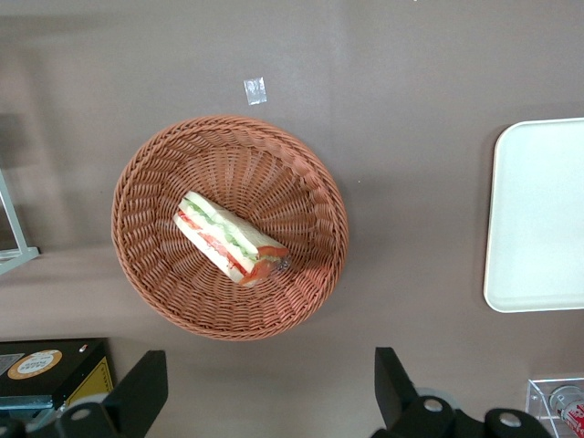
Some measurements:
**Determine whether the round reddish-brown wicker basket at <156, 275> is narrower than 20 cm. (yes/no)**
no

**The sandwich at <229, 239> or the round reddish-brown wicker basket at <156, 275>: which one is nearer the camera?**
the sandwich

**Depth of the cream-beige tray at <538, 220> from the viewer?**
47.7 cm

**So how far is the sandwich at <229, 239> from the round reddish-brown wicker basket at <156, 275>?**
15.8 cm

